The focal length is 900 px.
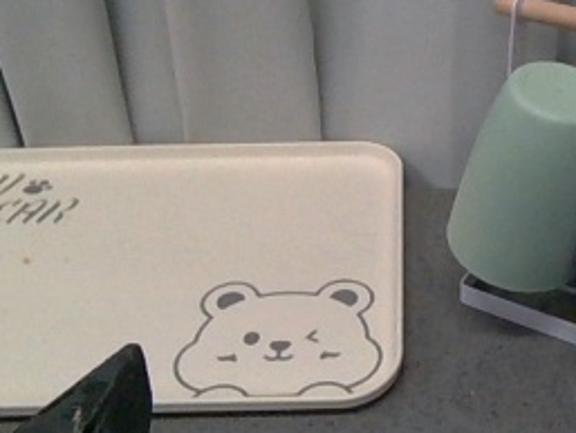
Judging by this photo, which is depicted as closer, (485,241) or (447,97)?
(485,241)

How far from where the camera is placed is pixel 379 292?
557 millimetres

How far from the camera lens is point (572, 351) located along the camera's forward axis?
50.0 centimetres

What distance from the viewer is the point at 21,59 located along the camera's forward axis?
2.181 ft

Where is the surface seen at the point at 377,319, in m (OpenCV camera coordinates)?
(0.055, 0.062, 0.537)

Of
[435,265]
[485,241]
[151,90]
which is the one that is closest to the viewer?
[485,241]

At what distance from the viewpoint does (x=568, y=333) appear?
50.0 centimetres

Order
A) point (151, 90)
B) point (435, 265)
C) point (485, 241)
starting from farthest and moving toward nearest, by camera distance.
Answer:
point (151, 90), point (435, 265), point (485, 241)

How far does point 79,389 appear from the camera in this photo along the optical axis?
0.095 m

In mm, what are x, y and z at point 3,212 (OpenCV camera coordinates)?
(-201, -4, 679)

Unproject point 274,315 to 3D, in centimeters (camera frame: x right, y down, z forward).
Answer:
(-0.6, 5.9, 55.3)

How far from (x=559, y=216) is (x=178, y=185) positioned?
33.3 centimetres

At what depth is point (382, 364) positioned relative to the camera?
50.4cm

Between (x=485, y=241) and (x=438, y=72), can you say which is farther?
(x=438, y=72)

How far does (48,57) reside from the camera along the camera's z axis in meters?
0.664

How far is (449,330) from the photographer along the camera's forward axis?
0.527 metres

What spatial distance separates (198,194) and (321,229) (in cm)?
10.5

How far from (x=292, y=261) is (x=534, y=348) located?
0.560ft

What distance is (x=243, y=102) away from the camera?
0.676 m

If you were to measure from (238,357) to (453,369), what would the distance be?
123 mm

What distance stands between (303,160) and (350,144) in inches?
1.52

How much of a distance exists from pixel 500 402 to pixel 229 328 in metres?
0.167

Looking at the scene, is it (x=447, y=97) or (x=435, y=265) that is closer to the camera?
(x=435, y=265)
